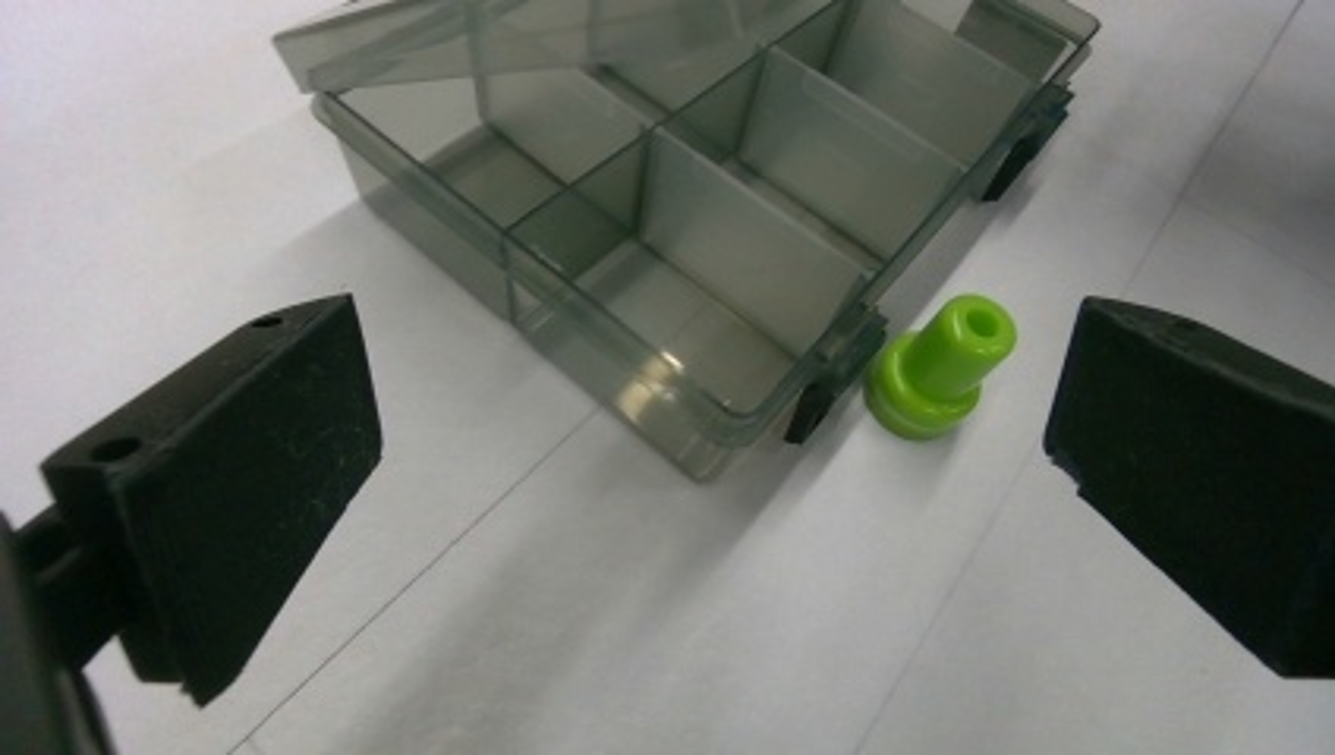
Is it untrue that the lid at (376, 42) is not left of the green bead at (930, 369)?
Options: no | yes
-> yes
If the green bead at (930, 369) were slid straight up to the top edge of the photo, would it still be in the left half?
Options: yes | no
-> no
